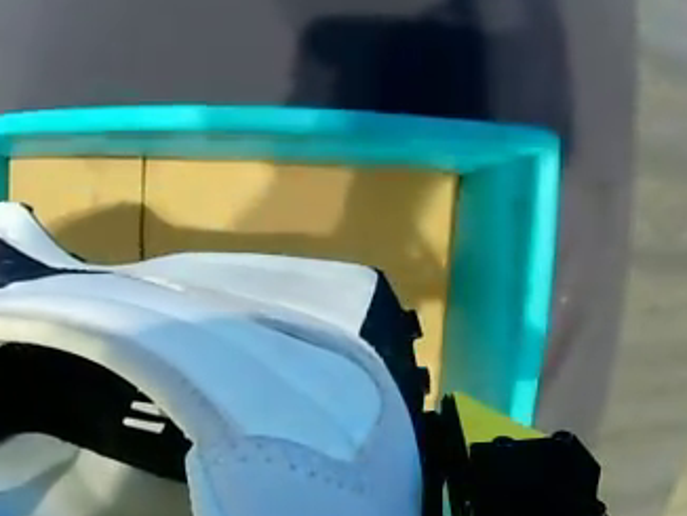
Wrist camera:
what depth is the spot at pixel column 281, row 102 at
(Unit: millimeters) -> 272 mm
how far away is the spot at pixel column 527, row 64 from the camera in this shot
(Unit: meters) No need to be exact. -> 0.26 m
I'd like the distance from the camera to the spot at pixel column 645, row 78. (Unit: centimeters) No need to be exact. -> 25 cm
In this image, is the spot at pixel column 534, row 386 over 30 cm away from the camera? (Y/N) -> N
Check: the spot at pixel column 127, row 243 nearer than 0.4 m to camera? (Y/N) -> Y
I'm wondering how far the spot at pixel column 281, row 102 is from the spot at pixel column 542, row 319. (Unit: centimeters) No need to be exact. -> 21 cm
